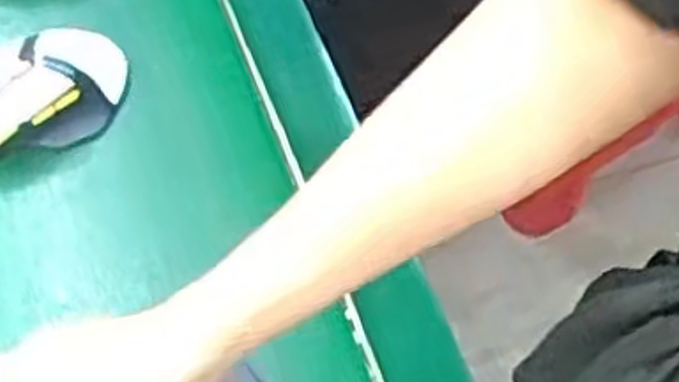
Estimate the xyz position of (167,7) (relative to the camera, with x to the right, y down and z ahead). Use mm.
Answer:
(-120, -127, 767)

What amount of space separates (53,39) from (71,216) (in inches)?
4.45

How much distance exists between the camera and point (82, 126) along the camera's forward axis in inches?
27.36

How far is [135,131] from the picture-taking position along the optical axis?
2.321 ft

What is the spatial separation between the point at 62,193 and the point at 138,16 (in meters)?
0.143

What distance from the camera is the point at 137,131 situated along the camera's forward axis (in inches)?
27.86

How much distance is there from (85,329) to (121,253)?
0.483ft

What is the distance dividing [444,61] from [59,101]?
1.028 feet

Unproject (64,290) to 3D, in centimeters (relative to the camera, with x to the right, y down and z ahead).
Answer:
(-16.1, 5.8, 65.0)

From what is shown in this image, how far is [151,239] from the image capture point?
0.674 m

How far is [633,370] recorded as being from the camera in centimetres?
42.0

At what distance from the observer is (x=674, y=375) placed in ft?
1.319

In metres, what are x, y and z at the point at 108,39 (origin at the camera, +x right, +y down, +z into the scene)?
(-0.153, -0.100, 0.727)

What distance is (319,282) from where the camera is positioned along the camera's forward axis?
470 millimetres

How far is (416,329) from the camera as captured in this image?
2.076 feet

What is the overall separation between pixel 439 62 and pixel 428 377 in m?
0.235

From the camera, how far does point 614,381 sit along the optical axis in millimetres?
427
